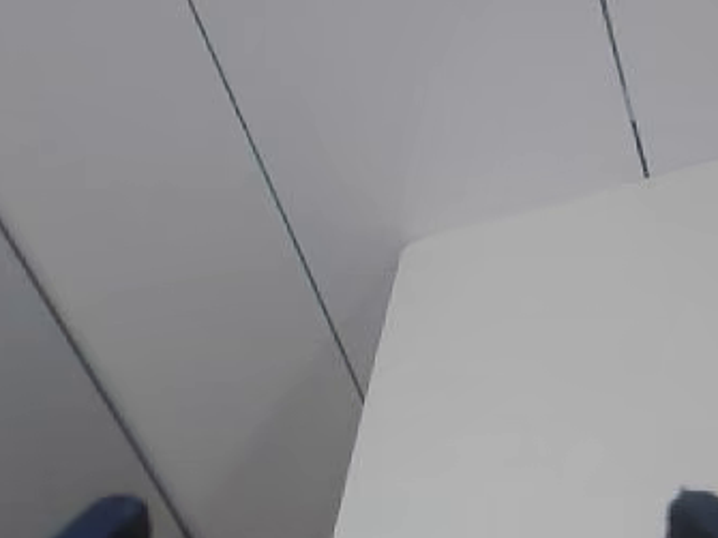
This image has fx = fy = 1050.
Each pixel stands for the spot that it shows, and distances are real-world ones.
The straight-line distance between the point at (93,412) and the point at (384,378) is 54.0 cm.
The image puts the point at (423,288) at a depth of 108.3 cm.
The depth of the point at (93,412) is 134.7 cm.
